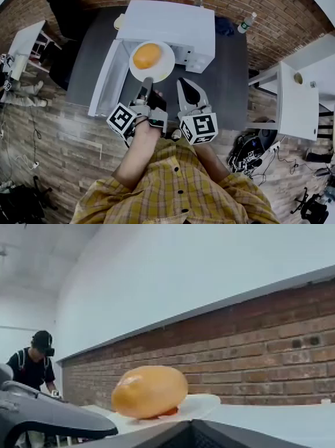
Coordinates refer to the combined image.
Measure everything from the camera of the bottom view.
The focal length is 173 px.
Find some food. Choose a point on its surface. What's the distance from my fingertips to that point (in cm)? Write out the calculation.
Where the fingertips would meet: at (183, 417), depth ≈ 10.7 cm
Food: at (150, 390), depth ≈ 18.2 cm
Forward = object depth - fingertip depth = 18.2 - 10.7 = 7.5 cm
Right of the fingertips ≈ -4.2 cm
Down from the fingertips ≈ 0.7 cm
Straight-line distance = sqrt(forward^2 + right^2 + down^2) = sqrt(7.5^2 + (-4.2)^2 + 0.7^2) = 8.6 cm
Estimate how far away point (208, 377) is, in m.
0.912
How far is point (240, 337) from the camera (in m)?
0.815
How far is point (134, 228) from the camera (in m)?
1.314
